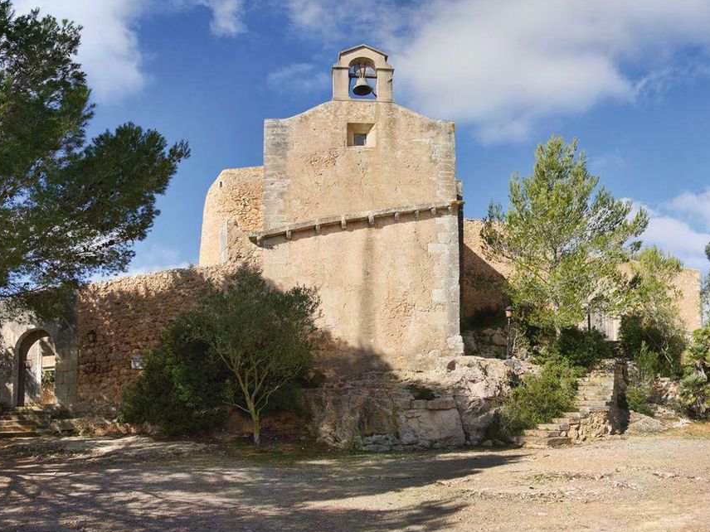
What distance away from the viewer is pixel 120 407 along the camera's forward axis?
17.4 m

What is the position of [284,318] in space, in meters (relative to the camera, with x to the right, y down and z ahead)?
(-1.43, 1.08, 15.02)

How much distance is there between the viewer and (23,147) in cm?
1204

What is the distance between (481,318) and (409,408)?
8.01 meters

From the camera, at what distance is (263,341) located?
14737 mm

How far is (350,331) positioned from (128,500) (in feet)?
29.9

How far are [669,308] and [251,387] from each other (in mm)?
13823

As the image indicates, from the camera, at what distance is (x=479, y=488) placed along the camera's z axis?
10.2 metres

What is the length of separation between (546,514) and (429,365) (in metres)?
9.55

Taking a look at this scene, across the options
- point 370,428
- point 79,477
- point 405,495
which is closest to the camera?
point 405,495

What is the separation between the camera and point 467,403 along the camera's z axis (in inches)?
617

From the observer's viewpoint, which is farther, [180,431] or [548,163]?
[548,163]

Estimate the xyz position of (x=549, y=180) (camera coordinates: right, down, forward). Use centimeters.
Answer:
(533, -236, 2027)

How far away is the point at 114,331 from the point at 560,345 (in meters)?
11.6

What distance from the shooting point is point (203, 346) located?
52.6ft

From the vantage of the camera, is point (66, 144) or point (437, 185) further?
point (437, 185)

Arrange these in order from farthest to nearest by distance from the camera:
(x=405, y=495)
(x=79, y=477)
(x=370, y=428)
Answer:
1. (x=370, y=428)
2. (x=79, y=477)
3. (x=405, y=495)

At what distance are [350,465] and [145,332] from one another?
25.9 ft

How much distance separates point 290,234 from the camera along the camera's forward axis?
60.9ft

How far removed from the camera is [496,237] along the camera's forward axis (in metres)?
21.0

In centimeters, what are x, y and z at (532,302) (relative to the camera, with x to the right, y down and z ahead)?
(487, 101, 2023)

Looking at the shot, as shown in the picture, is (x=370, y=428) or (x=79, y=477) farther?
(x=370, y=428)

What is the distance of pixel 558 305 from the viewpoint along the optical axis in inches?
773
